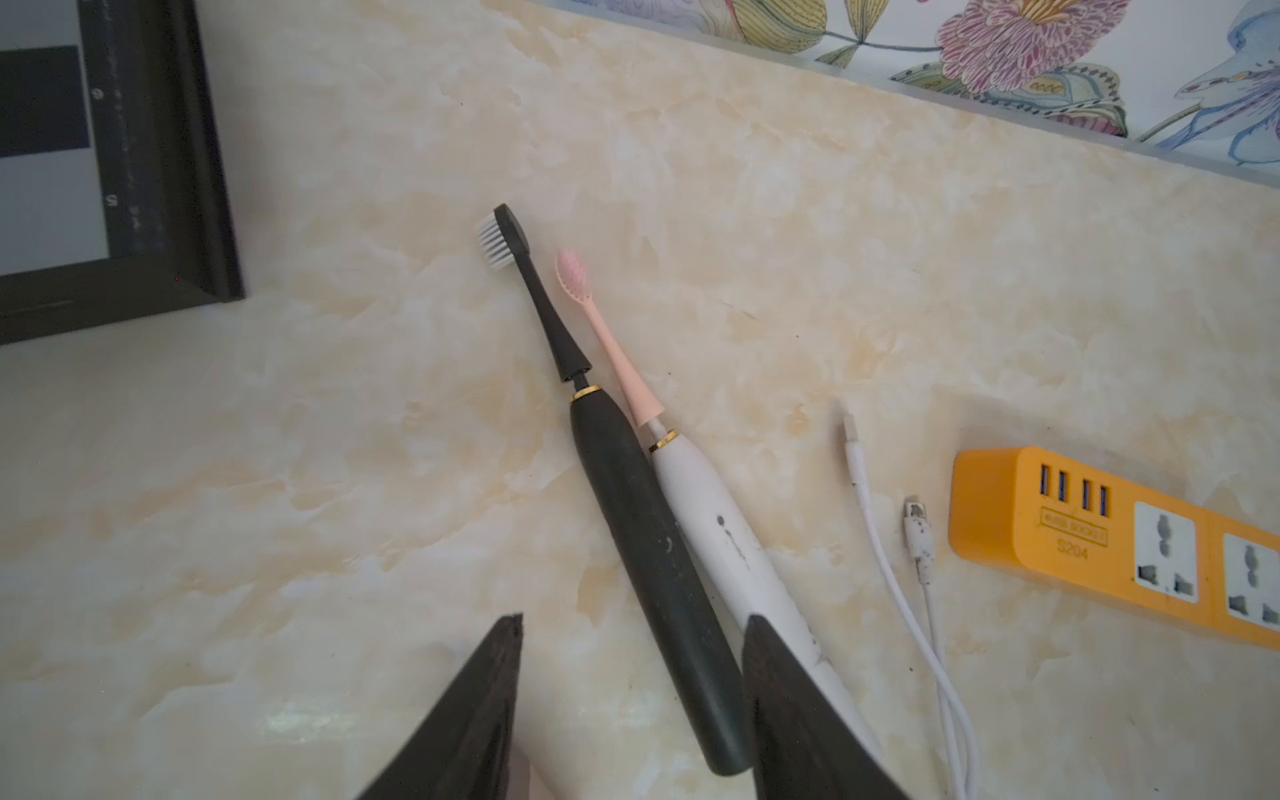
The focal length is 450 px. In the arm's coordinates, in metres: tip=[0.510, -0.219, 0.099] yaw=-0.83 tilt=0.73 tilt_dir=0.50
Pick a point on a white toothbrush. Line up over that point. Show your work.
White toothbrush: at (720, 533)
Going straight down, the gripper lands at: (590, 581)
Error right in the picture: about 0.045 m
Error up in the picture: about 0.017 m
Picture right, in the arm's axes = (cos(yaw), sin(yaw)) = (cos(-0.83), sin(-0.83)) = (0.675, -0.738)
Picture up, in the arm's axes = (-sin(yaw), cos(yaw)) = (0.738, 0.675)
Move = error right * picture right + error up * picture up = 0.045 * (0.675, -0.738) + 0.017 * (0.738, 0.675) = (0.043, -0.022) m
New position = tip + move = (0.510, -0.219) + (0.043, -0.022) = (0.553, -0.241) m
Length of the move = sqrt(0.043^2 + (-0.022)^2) = 0.048 m
Lined up to begin with (within 0.02 m)? 0.048 >= 0.02, so no
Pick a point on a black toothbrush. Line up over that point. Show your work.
Black toothbrush: at (638, 527)
Going straight down, the gripper lands at: (590, 581)
Error right in the picture: about 0.015 m
Error up in the picture: about 0.019 m
Picture right, in the arm's axes = (cos(yaw), sin(yaw)) = (cos(-0.83), sin(-0.83)) = (0.675, -0.738)
Picture up, in the arm's axes = (-sin(yaw), cos(yaw)) = (0.738, 0.675)
Move = error right * picture right + error up * picture up = 0.015 * (0.675, -0.738) + 0.019 * (0.738, 0.675) = (0.024, 0.002) m
New position = tip + move = (0.510, -0.219) + (0.024, 0.002) = (0.534, -0.217) m
Length of the move = sqrt(0.024^2 + 0.002^2) = 0.024 m
Lined up to begin with (within 0.02 m)? 0.024 >= 0.02, so no
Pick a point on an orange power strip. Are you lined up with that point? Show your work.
Orange power strip: at (1079, 527)
Going straight down, the gripper lands at: (590, 581)
Error right in the picture: about 0.202 m
Error up in the picture: about 0.017 m
Picture right, in the arm's axes = (cos(yaw), sin(yaw)) = (cos(-0.83), sin(-0.83)) = (0.675, -0.738)
Picture up, in the arm's axes = (-sin(yaw), cos(yaw)) = (0.738, 0.675)
Move = error right * picture right + error up * picture up = 0.202 * (0.675, -0.738) + 0.017 * (0.738, 0.675) = (0.149, -0.138) m
New position = tip + move = (0.510, -0.219) + (0.149, -0.138) = (0.659, -0.357) m
Length of the move = sqrt(0.149^2 + (-0.138)^2) = 0.203 m
Lined up (within 0.02 m)? 0.203 >= 0.02, so no
